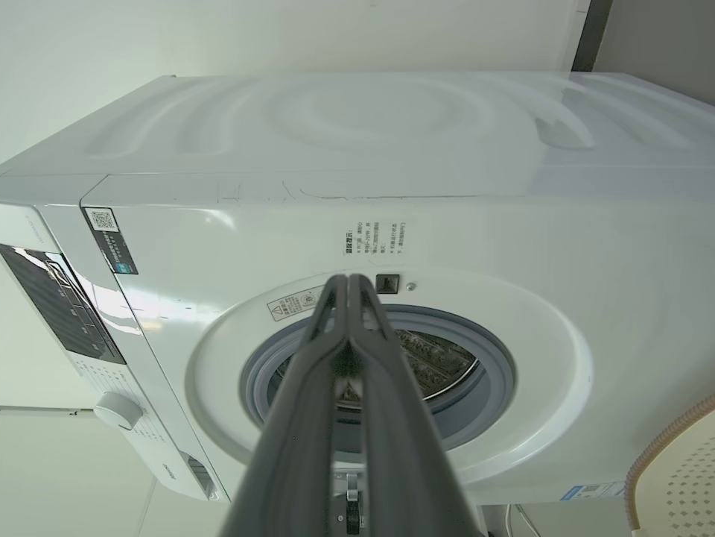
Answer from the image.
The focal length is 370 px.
**Tell me the distance between the camera and the surface at (264, 133). (Unit: centimetres) Roughly is fine.**
40

**Let me know whether the surface at (51, 282) is farther from the camera than 50 centimetres. Reply YES or NO.**
NO

**Distance of the surface at (509, 153) from the lens (centimetres)? Roughly is fine.**
35

**Between the surface at (162, 111) and the surface at (228, 209), what's closest to the camera?**
surface at (228, 209)

